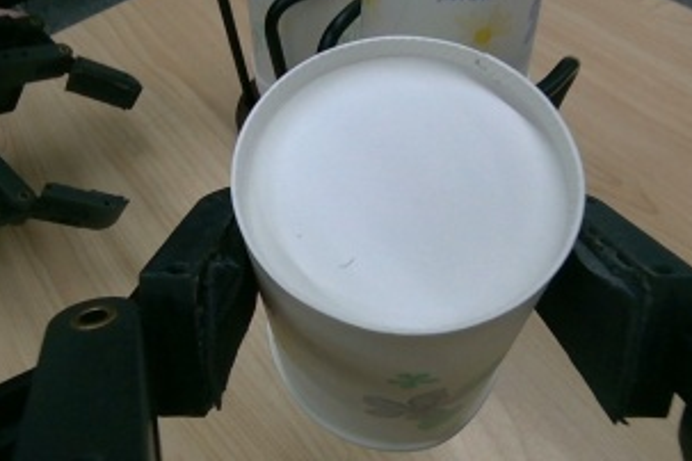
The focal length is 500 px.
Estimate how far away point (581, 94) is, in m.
0.343
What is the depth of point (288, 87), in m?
0.090
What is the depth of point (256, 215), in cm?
7.9
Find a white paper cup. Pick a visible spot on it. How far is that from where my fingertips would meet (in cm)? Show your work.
Where the fingertips would meet: pixel (392, 215), depth ≈ 11.2 cm
White paper cup: pixel (409, 195), depth ≈ 8.1 cm
Forward = object depth − fingertip depth = 8.1 − 11.2 = -3.1 cm
Right of the fingertips ≈ 0.0 cm
Down from the fingertips ≈ -0.5 cm
Straight-line distance = √(forward² + right² + down²) = √((-3.1)² + 0.0² + (-0.5)²) = 3.1 cm
